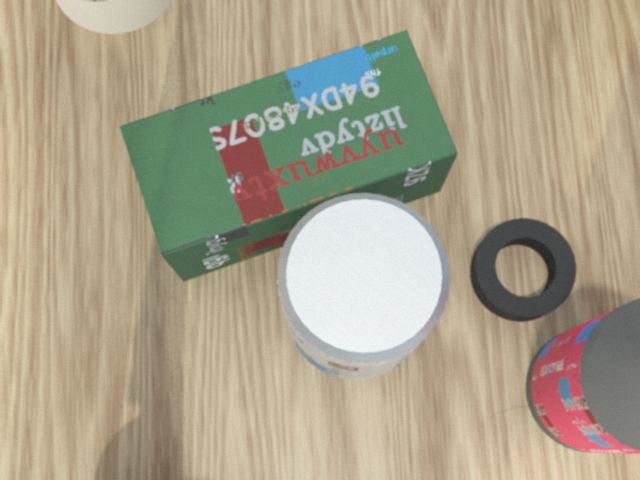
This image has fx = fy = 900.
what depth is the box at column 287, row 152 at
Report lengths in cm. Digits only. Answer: 43.8
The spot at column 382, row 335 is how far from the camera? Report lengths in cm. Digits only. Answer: 37.8
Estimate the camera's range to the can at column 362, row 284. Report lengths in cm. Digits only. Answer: 38.3
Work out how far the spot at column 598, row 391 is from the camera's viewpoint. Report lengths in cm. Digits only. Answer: 36.1
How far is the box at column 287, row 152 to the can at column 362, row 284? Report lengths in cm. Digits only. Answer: 8.9
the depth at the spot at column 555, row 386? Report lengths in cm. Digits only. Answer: 42.0
